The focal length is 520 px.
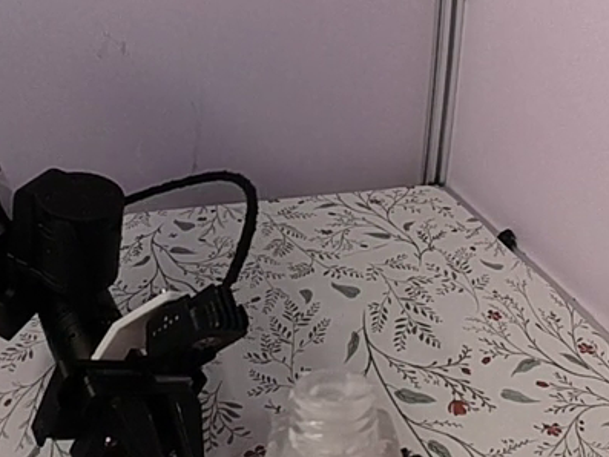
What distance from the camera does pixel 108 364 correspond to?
0.270 meters

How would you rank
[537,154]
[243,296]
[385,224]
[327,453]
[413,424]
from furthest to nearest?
[385,224]
[537,154]
[243,296]
[413,424]
[327,453]

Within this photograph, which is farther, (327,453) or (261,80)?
(261,80)

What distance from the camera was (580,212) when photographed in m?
0.490

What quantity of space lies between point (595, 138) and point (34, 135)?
2.216 feet

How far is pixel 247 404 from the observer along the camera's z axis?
371 millimetres

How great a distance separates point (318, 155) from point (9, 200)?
474 mm

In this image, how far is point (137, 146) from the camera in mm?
673

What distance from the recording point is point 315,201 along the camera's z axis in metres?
0.677

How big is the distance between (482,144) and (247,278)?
1.193 ft

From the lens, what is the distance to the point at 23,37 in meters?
0.572

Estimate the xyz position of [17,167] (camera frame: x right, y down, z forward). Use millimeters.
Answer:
(-397, -80, 646)

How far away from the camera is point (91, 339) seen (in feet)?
0.983

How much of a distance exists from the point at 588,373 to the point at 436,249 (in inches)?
9.11

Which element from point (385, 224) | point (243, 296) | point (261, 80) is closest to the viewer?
point (243, 296)

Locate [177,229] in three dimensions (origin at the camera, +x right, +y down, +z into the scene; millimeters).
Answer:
(-151, 1, 608)

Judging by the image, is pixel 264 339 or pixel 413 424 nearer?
pixel 413 424

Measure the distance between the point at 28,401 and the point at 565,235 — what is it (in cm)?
53.9

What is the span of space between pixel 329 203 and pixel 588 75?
0.357 metres

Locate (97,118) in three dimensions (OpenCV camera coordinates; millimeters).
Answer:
(-274, -143, 644)

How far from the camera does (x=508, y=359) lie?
1.337 ft

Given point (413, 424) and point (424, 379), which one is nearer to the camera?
point (413, 424)

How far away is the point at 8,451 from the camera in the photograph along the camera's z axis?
1.018ft
